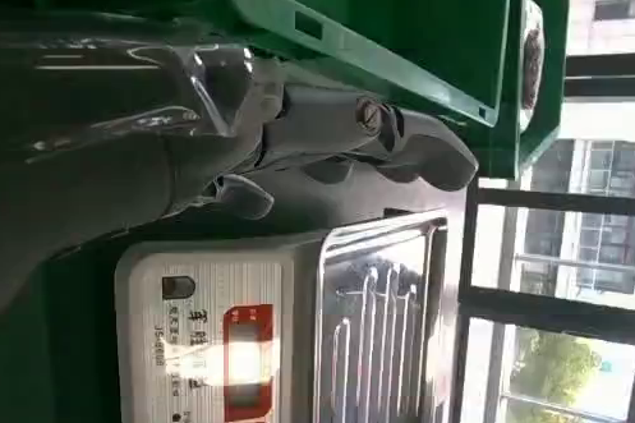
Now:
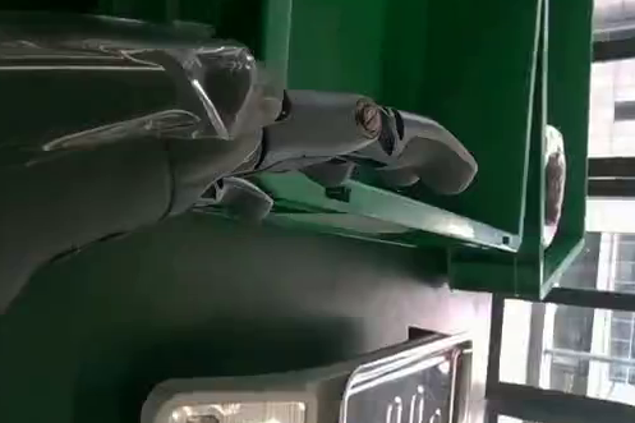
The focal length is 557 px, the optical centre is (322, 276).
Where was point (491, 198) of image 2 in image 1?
[468, 67]
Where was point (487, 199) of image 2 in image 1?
[464, 68]
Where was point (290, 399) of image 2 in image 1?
[266, 261]
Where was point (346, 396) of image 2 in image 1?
[322, 259]
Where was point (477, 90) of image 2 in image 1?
out of view
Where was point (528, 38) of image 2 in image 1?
out of view
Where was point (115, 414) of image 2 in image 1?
[89, 278]
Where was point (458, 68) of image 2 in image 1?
out of view
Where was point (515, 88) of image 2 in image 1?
out of view
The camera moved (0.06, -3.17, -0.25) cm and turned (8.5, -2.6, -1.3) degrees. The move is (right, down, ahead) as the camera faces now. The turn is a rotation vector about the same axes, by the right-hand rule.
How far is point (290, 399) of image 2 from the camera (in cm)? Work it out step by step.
In image 1: (266, 261)
Lens distortion: small
Corrected for the turn = (266, 261) rotated by (-8.5, 2.6, 1.3) degrees = (291, 343)
Disparity in y = 343 - 399 = -56 px
Pixels from centre = 343 - 276 = 67 px
Depth = (focal length * move down - pixels from centre * move ahead) / disparity = (557 * (-3.17) - 67 * (-0.25)) / (-56) = (-1765.69 - (-16.75)) / (-56) = -1748.94 / (-56) = 31.2 cm
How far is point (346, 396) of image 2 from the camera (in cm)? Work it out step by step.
In image 1: (322, 259)
Lens distortion: small
Corrected for the turn = (322, 259) rotated by (-8.5, 2.6, 1.3) degrees = (347, 342)
Disparity in y = 342 - 396 = -54 px
Pixels from centre = 342 - 276 = 66 px
Depth = (focal length * move down - pixels from centre * move ahead) / disparity = (557 * (-3.17) - 66 * (-0.25)) / (-54) = (-1765.69 - (-16.5)) / (-54) = -1749.19 / (-54) = 32.4 cm
